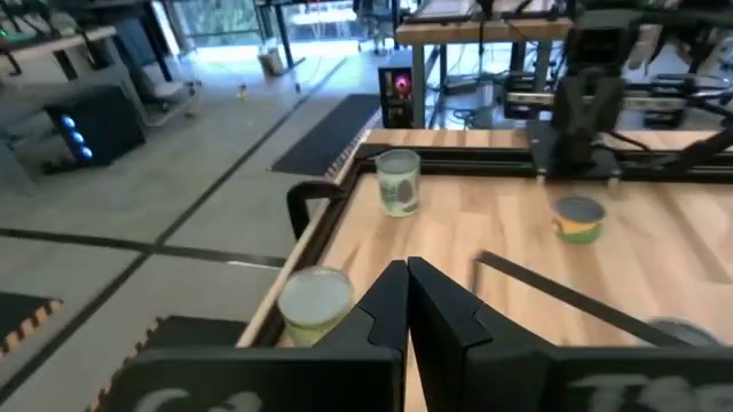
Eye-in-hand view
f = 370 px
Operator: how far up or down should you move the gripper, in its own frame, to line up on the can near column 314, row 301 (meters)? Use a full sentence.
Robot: The up/down offset of the can near column 314, row 301 from the tool axis, in the tool frame, is 0.133 meters down.
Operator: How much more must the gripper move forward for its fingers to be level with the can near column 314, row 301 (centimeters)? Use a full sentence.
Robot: Depth-wise, along the approach, the can near column 314, row 301 lies in front of the fingers by 18.4 centimeters.
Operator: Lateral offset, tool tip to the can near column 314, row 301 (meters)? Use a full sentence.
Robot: Measured sideways from the fingers, the position of the can near column 314, row 301 is 0.060 meters left.
